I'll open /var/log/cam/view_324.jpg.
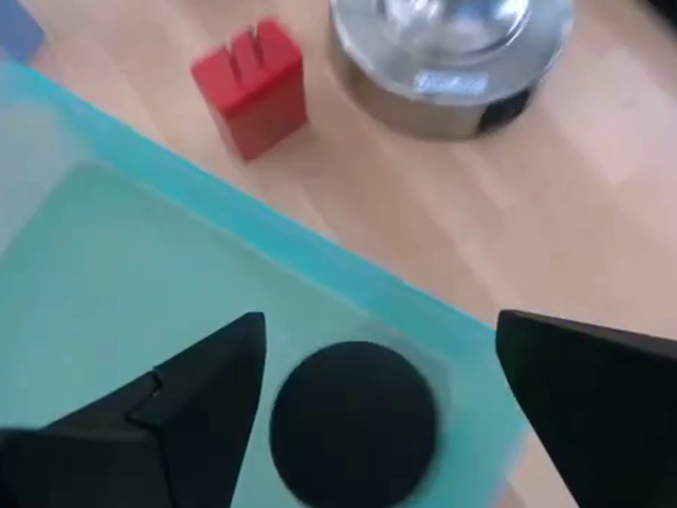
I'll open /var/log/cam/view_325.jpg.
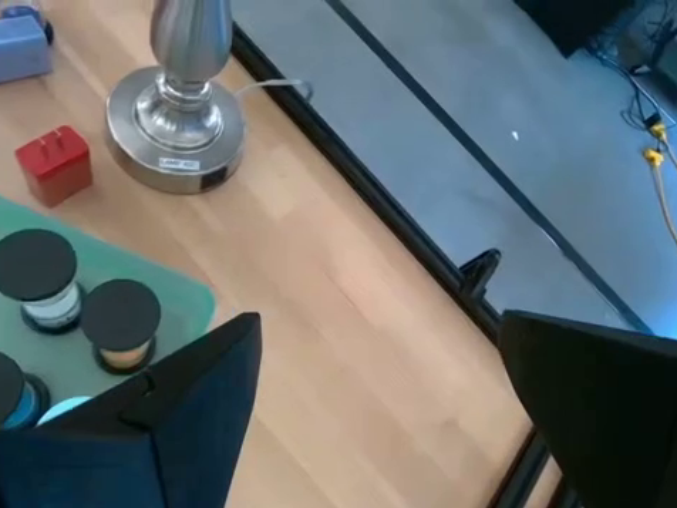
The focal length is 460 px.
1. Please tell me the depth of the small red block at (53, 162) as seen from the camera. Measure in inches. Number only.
13.9
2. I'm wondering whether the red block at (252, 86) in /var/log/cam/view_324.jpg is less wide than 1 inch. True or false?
false
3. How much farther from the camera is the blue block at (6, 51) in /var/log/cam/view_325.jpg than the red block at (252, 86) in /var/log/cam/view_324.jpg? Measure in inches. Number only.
7.3
